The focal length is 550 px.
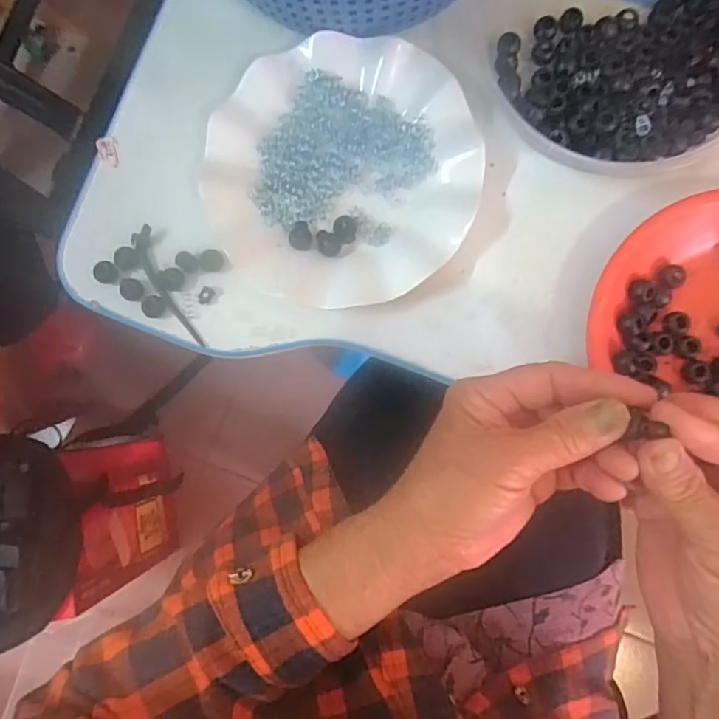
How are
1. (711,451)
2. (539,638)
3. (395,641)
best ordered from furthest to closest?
(539,638) → (395,641) → (711,451)

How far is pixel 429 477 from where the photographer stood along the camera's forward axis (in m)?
0.26

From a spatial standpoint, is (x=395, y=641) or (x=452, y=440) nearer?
(x=452, y=440)

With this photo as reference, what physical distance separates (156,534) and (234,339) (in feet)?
2.16

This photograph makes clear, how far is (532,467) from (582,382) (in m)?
0.05

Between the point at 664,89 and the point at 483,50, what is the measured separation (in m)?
0.12

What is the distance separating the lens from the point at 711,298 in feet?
1.19

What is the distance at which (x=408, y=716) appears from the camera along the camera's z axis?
1.035ft

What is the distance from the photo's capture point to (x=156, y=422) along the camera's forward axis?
39.38 inches

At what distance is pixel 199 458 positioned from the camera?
1023 mm

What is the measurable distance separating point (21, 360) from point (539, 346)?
0.80 meters

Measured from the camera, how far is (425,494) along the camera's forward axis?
0.26 metres

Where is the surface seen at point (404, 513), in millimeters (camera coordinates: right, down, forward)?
(22, 73, 263)

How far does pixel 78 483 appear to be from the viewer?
0.70 meters

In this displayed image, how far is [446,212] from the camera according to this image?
1.219ft

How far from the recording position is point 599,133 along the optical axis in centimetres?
35.6

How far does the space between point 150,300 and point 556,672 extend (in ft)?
1.24

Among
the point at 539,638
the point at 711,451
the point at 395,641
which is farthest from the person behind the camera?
the point at 539,638

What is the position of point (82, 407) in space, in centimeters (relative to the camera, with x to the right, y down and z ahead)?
(-51.9, 9.1, 103.4)

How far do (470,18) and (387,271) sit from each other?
18.5cm

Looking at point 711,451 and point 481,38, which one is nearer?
point 711,451

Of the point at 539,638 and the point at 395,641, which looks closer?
the point at 395,641

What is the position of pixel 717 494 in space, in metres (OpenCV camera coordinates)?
(0.161, 0.061, 0.249)
